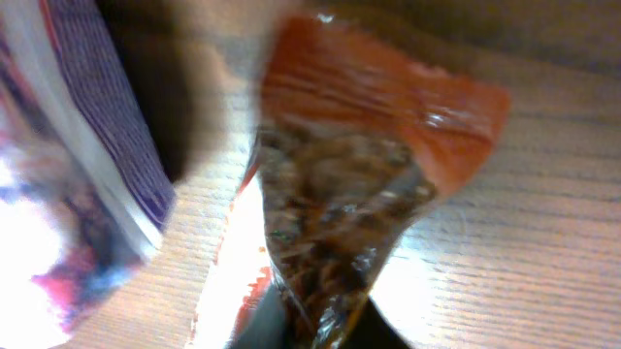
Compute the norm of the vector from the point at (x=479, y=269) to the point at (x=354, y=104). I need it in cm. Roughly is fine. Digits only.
6
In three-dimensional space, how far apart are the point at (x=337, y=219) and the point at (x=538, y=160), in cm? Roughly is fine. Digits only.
5
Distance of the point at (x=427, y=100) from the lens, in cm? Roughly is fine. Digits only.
7
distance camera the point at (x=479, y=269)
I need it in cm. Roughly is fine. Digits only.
9
